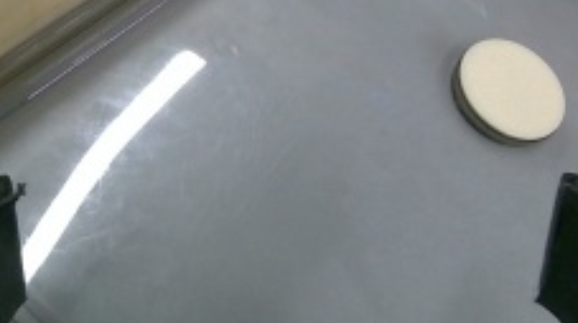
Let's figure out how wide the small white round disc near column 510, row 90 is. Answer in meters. 0.034 m.
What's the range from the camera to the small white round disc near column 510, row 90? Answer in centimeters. 16.9 cm.
